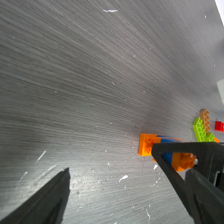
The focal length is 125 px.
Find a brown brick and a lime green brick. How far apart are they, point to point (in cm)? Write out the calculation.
Brown brick: at (205, 118), depth ≈ 37.0 cm
Lime green brick: at (202, 131), depth ≈ 35.0 cm
Gap in the image plane ≈ 3.8 cm
Depth gap = 37.0 − 35.0 = 2.0 cm
Total distance = √(gap in the image plane² + depth gap²) = √(3.8² + 2.0²) = 4.3 cm
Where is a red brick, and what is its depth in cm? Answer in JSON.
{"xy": [219, 126], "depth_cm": 46.6}
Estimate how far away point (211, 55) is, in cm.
42.6
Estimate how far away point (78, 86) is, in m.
0.139
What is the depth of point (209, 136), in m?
0.374
